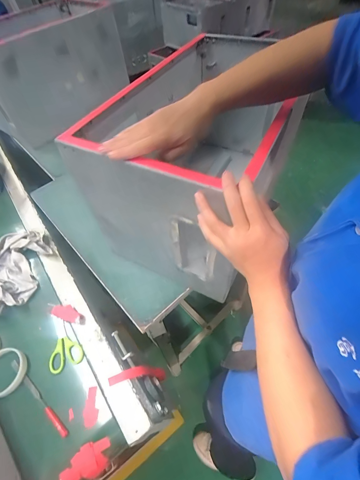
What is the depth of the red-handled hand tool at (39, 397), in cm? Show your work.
Edge pixels: (12, 360), (66, 436)
Actual size parallel to the image plane ≈ 17.0 cm
Size in pixels = √((66 − 12)² + (436 − 360)²) = 93 px
Focal length ≈ 240 px
Depth = focal length × actual size / size in pixels = 240 × 17.0 / 93 = 43.9 cm
